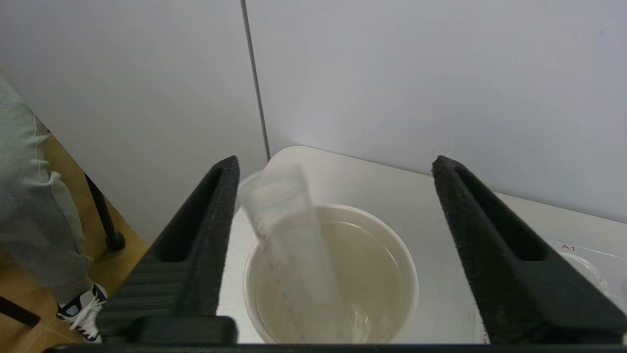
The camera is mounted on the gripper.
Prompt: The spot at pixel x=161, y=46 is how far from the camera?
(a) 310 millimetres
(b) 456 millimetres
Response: (a)

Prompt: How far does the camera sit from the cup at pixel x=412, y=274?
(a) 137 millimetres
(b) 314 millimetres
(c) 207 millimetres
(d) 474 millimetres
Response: (a)

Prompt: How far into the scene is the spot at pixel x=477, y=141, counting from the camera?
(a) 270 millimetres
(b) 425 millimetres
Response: (a)

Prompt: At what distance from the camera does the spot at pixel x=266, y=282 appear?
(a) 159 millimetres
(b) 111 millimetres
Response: (a)

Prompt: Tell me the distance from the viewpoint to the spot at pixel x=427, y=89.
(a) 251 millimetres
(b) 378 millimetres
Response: (a)

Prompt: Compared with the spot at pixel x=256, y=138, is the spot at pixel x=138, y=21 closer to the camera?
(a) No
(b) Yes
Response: (b)

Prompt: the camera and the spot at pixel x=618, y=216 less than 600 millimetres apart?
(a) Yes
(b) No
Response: (a)

